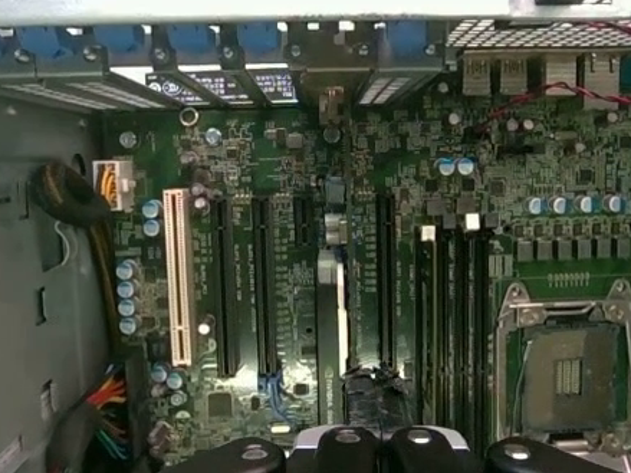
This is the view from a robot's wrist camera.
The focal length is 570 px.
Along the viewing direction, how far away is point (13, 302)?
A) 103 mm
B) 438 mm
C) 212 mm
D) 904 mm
C
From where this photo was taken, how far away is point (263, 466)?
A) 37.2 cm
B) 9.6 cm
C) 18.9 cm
B
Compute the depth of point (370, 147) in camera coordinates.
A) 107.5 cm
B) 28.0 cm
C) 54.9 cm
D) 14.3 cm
B
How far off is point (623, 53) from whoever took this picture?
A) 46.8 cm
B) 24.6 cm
B
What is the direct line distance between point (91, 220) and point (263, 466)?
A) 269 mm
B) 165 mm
B
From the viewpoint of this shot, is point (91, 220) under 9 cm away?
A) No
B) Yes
A
